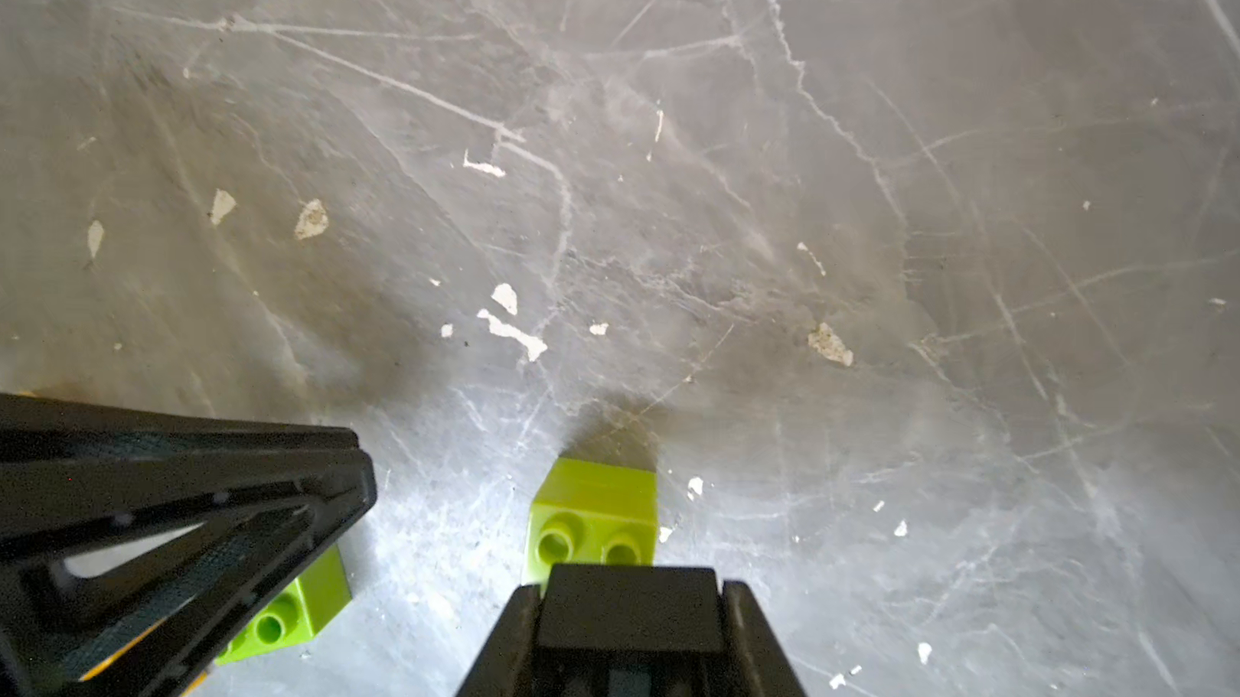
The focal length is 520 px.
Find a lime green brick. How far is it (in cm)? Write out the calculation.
Location: (592, 514)
Edge pixels: (529, 519), (657, 532)
Size in the image = √((657 − 529)² + (532 − 519)²) = 129 px
True size ≈ 3.2 cm
Depth = focal length × true size ÷ size in the image = 520 × 3.2 ÷ 129 = 12.9 cm
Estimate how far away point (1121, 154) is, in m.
0.16
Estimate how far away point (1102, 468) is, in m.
0.16
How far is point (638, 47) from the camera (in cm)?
16.5
